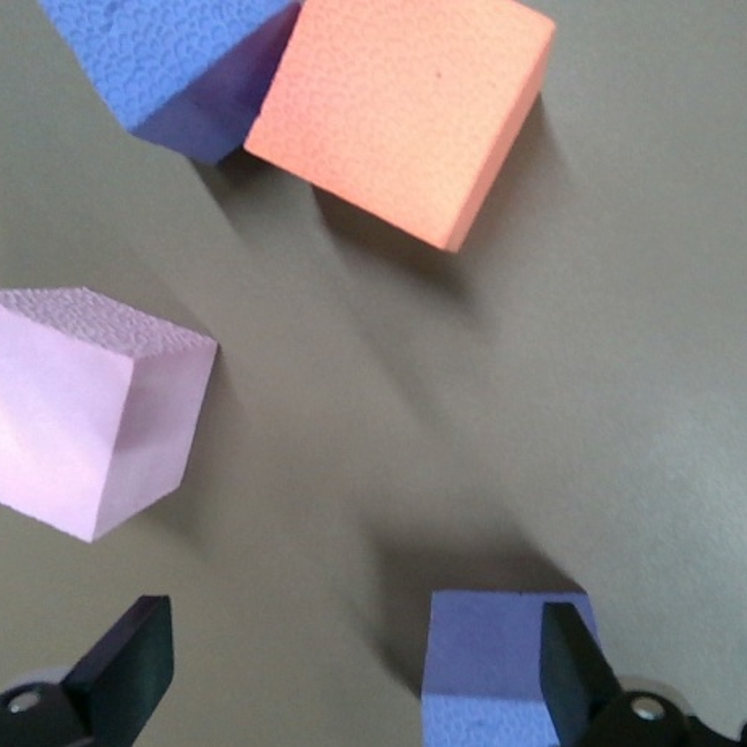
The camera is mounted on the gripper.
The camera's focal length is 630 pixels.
gap between jaw tips and the purple block @ (490, 681)? Tell me briefly. 5.8 centimeters from the fingertips.
